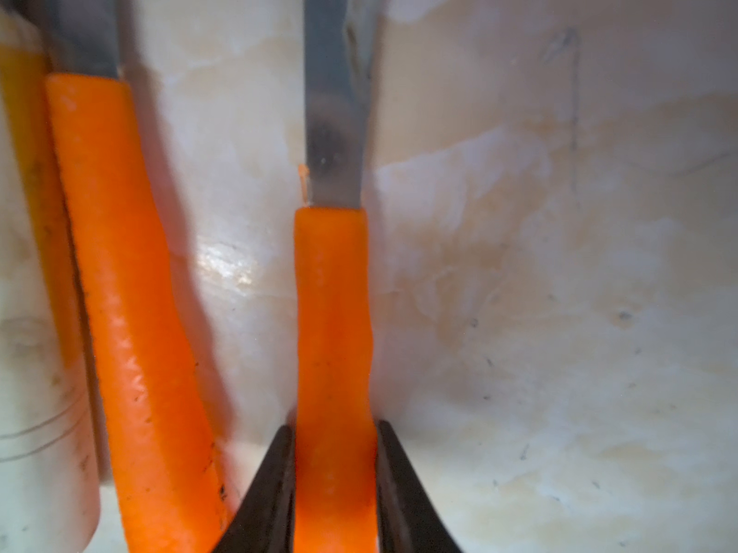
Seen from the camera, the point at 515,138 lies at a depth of 7.1 cm.
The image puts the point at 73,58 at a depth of 5.5 cm.
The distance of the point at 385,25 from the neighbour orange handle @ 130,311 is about 8.1 cm.
